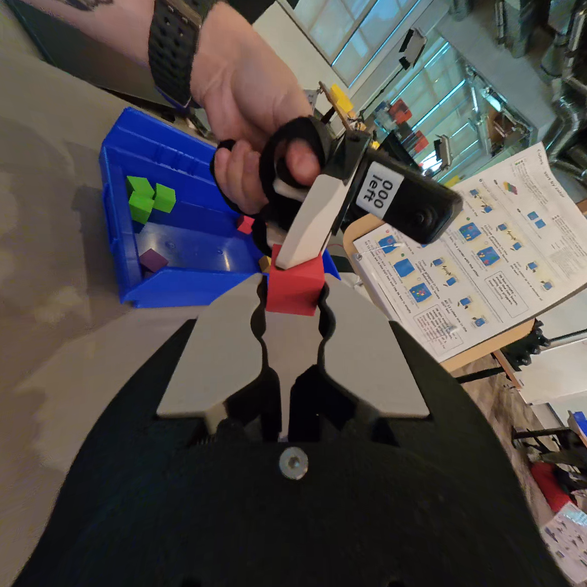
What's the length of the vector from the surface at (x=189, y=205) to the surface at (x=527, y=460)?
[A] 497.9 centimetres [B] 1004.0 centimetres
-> [A] 497.9 centimetres
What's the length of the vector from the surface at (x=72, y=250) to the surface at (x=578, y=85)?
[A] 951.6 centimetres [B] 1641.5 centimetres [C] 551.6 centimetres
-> [C] 551.6 centimetres
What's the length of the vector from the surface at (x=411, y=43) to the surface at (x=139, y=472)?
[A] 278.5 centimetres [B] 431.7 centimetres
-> [B] 431.7 centimetres
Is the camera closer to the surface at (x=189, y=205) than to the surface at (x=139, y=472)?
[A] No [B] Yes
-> [A] No
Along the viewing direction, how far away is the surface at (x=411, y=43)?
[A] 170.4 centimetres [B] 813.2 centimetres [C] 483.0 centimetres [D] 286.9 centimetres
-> [D] 286.9 centimetres
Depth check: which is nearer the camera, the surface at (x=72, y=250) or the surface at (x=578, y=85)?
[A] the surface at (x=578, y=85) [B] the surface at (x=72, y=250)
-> [B] the surface at (x=72, y=250)
